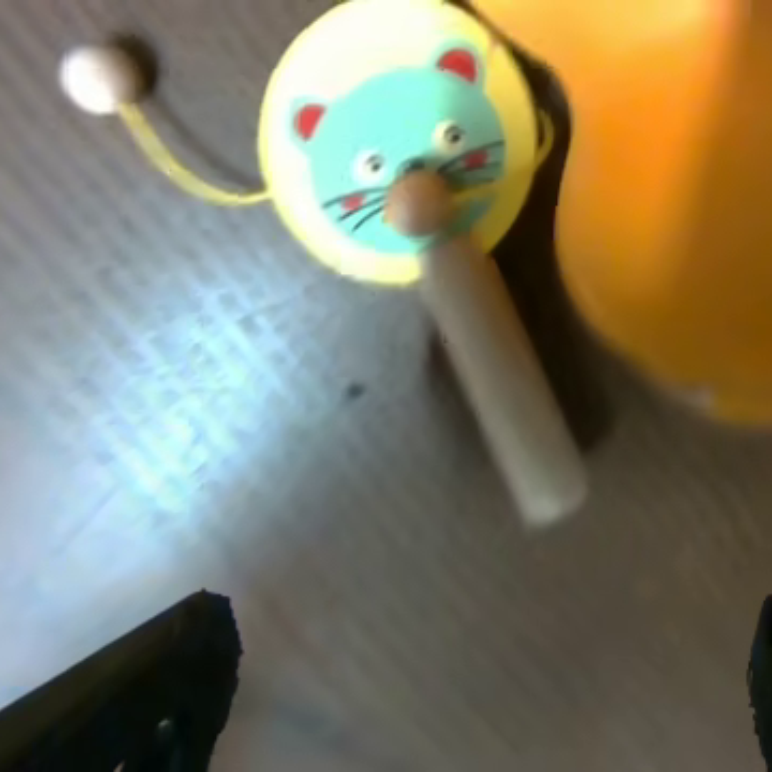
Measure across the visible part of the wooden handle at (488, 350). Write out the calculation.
Physical span ≈ 7.2 cm
Edge pixels: (411, 177), (564, 518)
Apparent span = √((564 − 411)² + (518 − 177)²) = 374 px
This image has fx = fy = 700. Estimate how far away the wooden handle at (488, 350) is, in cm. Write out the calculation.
Distance from the camera = focal length × physical span ÷ apparent span = 700 × 7.2 ÷ 374 = 13.5 cm
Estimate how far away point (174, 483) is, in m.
0.157
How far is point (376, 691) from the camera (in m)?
0.177
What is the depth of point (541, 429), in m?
0.138
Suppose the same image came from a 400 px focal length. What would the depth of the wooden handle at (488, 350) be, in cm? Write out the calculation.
Distance from the camera = focal length × physical span ÷ apparent span = 400 × 7.2 ÷ 374 = 7.7 cm
